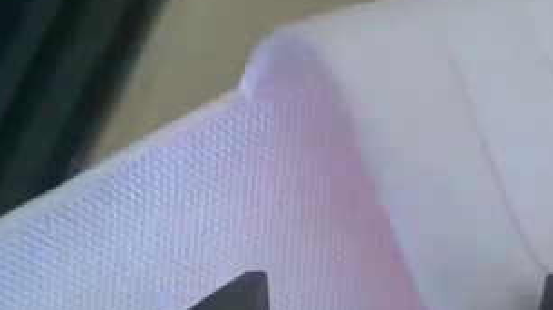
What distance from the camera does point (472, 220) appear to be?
118 millimetres

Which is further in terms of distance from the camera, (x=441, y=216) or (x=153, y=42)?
(x=153, y=42)

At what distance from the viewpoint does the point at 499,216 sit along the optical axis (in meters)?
0.12

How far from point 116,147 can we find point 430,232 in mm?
81

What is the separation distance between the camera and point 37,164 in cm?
15.2

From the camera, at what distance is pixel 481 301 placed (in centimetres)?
11.3

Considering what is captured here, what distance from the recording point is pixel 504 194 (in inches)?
4.75

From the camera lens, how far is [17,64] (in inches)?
6.08

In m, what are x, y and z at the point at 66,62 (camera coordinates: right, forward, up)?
(-0.051, 0.156, 0.022)

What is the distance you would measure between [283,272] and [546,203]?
0.06 metres

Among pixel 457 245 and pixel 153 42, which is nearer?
pixel 457 245

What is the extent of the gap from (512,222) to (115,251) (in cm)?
8.8

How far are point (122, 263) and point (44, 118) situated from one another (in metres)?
0.04

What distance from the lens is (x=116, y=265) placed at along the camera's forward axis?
136mm

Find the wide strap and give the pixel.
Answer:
[379, 160]

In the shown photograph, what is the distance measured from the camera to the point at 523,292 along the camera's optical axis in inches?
4.48

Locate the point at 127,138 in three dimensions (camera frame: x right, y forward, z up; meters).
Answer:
(-0.036, 0.153, 0.004)
